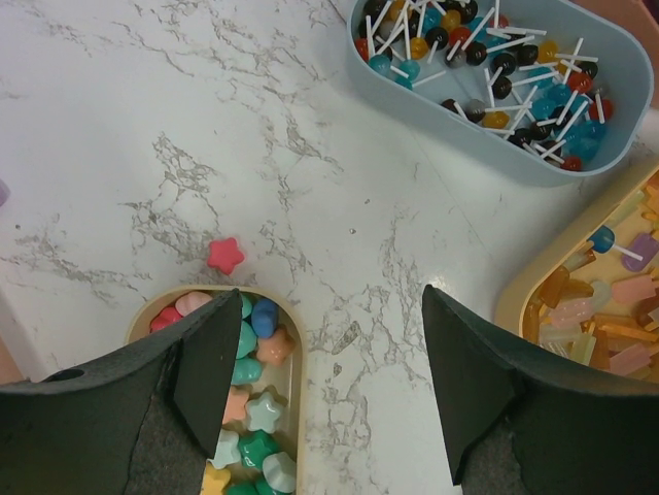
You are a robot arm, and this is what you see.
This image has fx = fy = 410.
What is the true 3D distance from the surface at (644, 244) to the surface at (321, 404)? Looks like 9.5 in.
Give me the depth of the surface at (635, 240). Maybe 10.7 in.
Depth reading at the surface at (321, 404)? I'd estimate 10.4 in.
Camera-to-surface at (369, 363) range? I'd estimate 10.6 in.
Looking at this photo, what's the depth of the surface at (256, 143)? Somewhere near 11.0 in.
